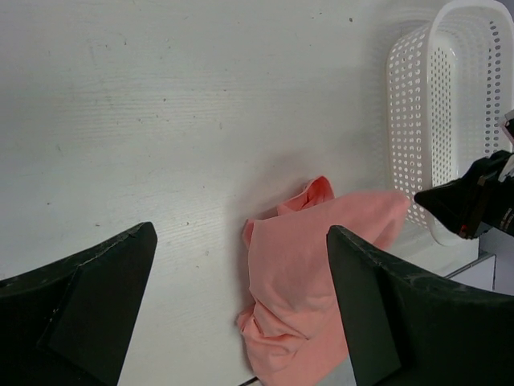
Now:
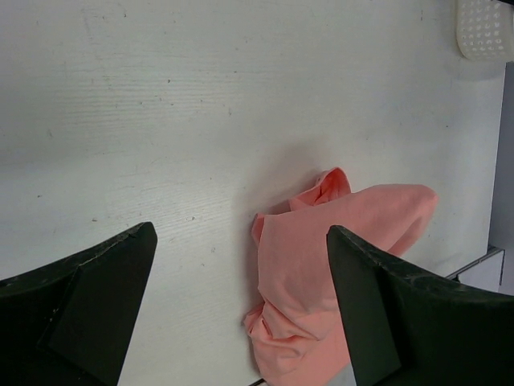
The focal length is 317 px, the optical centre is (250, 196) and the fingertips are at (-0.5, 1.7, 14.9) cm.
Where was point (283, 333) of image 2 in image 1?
[273, 331]
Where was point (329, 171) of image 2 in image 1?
[314, 179]
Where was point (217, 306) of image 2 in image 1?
[211, 306]
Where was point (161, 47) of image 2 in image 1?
[158, 70]
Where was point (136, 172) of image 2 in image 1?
[135, 181]
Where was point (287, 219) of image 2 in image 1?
[274, 224]
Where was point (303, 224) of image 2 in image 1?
[288, 228]
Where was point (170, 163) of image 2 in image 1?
[166, 173]
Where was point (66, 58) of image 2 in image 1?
[73, 82]
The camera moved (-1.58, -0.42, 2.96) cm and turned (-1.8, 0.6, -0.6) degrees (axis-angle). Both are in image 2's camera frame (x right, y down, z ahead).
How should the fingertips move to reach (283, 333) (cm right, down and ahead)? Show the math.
In image 1: (273, 331)
Lens distortion: small
Without the rotation = (273, 331) rotated by (1.8, -0.6, 0.6) degrees = (268, 320)
Parallax in x = 268 - 283 = -15 px
Pixels from centre = 268 - 250 = 18 px
Depth = (focal length * move right - pixels from centre * move ahead) / parallax = (317 * (-1.58) - 18 * 2.96) / (-15) = (-500.86 - 53.28) / (-15) = -554.14 / (-15) = 36.9 cm
Right of the camera ≈ 3.8 cm
Down from the camera ≈ 16.1 cm
Offset = (right, down, depth) - fingertips = (3.8, 16.1, 36.9) - (-0.5, 1.7, 14.9) = (4.3, 14.4, 22.0) cm
Would the fingertips close on that exact spot? no
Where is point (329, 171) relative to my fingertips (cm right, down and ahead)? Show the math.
In image 1: (314, 179)
Lens distortion: small
Without the rotation = (314, 179) rotated by (1.8, -0.6, 0.6) degrees = (311, 170)
Parallax in x = 311 - 329 = -18 px
Pixels from centre = 311 - 250 = 61 px
Depth = (focal length * move right - pixels from centre * move ahead) / parallax = (317 * (-1.58) - 61 * 2.96) / (-18) = (-500.86 - 180.56) / (-18) = -681.42 / (-18) = 37.9 cm
Right of the camera = (x - centre x) * depth / focal length = (329 - 250) * 37.9 / 317 = 9.4 cm
Down from the camera = (y - centre y) * depth / focal length = (171 - 196) * 37.9 / 317 = -3.0 cm
Offset = (right, down, depth) - fingertips = (9.4, -3.0, 37.9) - (-0.5, 1.7, 14.9) = (9.9, -4.7, 23.0) cm
Would the fingertips close on that exact spot? no
